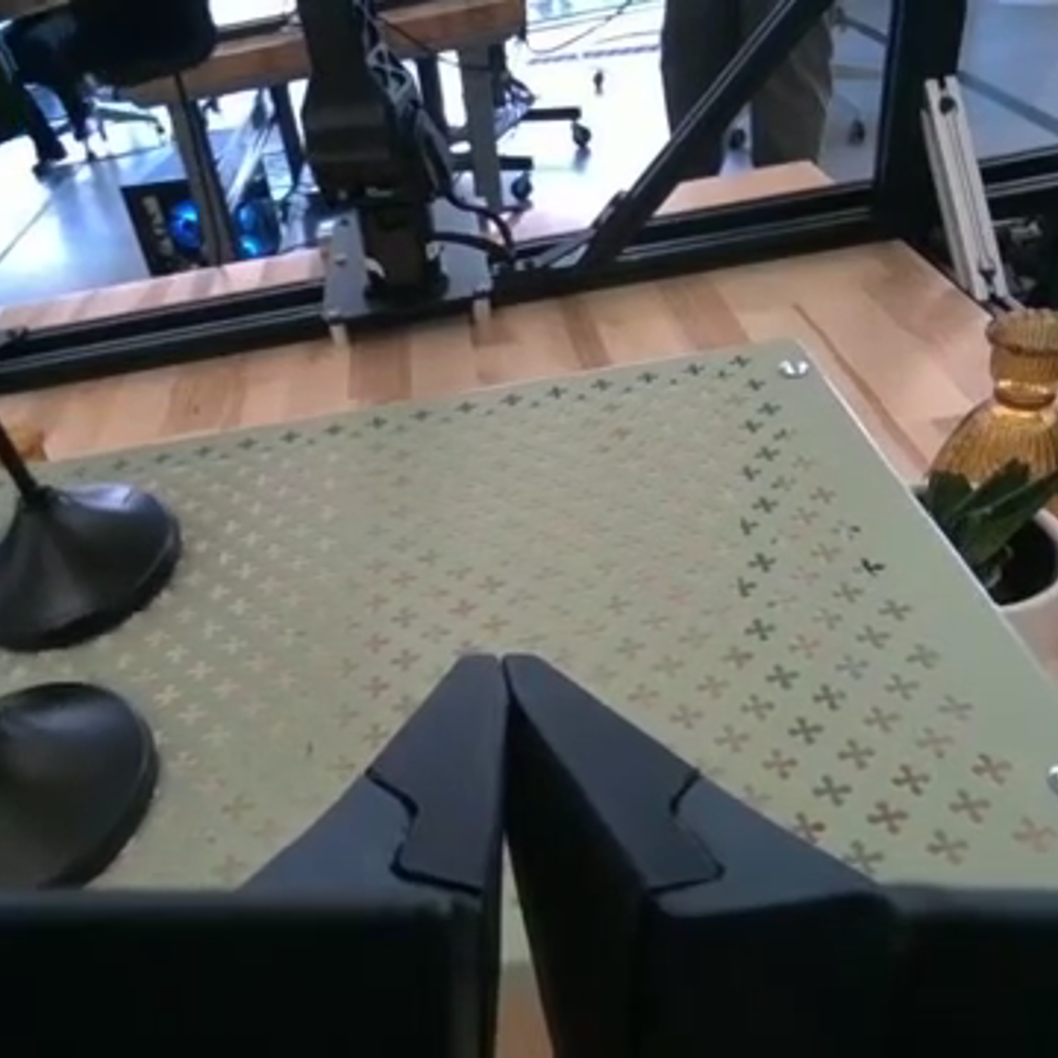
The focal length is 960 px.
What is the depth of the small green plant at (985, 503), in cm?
34.9
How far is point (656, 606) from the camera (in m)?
0.251
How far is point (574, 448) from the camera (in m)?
0.316
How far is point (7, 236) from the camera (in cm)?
380.7
